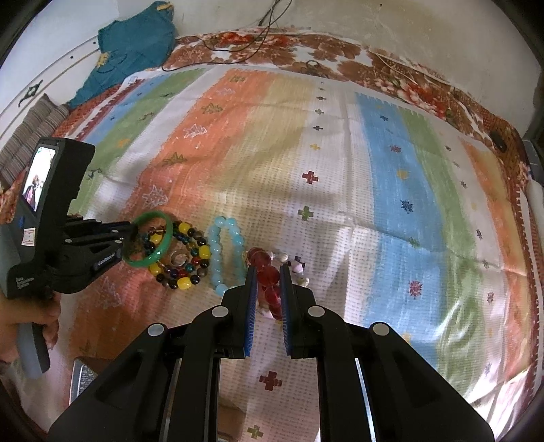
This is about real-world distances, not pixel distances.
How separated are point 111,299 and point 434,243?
39.6 cm

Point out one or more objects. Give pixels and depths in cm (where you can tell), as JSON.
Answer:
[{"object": "red bead bracelet", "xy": [267, 272]}, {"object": "striped bedspread", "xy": [340, 170], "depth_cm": 26.0}]

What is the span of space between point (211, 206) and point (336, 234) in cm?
14.1

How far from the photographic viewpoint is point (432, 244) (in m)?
0.212

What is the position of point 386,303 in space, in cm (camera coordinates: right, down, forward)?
(11.7, 8.3, 17.8)

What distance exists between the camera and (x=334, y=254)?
7.94 inches

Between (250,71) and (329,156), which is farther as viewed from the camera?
(250,71)

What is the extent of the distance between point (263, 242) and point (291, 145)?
0.151 m

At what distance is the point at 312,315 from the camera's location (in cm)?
7.0

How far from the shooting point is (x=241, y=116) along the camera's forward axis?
31.8 cm

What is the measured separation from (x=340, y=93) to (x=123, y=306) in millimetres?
541

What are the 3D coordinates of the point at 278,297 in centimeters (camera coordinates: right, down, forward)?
(0.4, 4.6, 12.1)

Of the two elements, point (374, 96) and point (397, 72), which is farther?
point (397, 72)

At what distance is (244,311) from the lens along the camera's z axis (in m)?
0.074

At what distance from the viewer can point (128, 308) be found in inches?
6.61

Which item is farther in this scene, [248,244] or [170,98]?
[170,98]

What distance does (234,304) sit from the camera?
80 millimetres

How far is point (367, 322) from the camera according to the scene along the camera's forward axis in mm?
170
